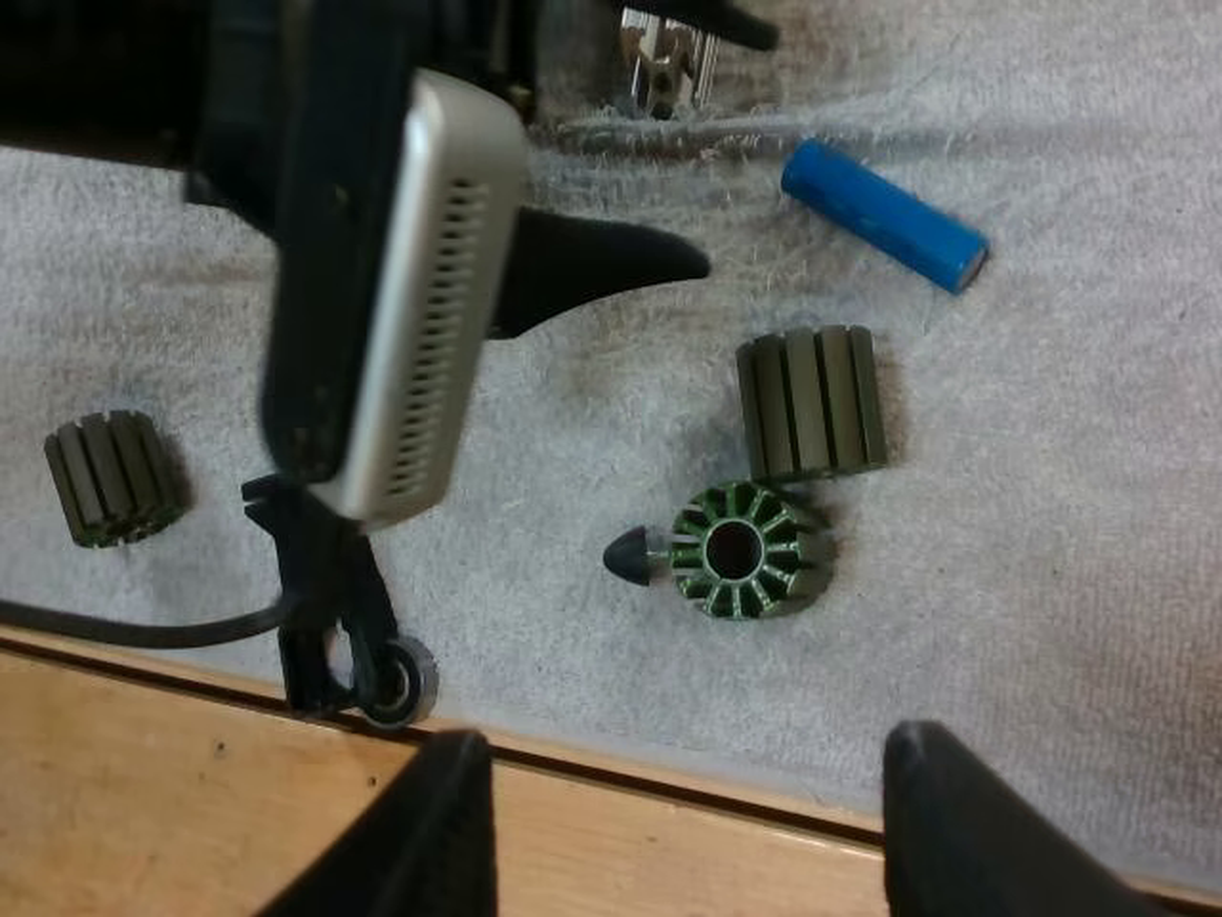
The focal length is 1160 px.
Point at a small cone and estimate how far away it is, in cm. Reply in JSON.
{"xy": [627, 556], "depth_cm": 37.1}
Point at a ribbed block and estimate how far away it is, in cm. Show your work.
Location: (812, 402)
Edges: (801, 329), (822, 479)
Size in pixels = √((822 − 801)² + (479 − 329)²) = 151 px
Real size ≈ 4.3 cm
Depth = focal length × real size / size in pixels = 1160 × 4.3 / 151 = 33.0 cm
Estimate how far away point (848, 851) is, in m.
0.348
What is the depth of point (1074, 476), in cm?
33.1
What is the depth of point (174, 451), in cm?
46.7
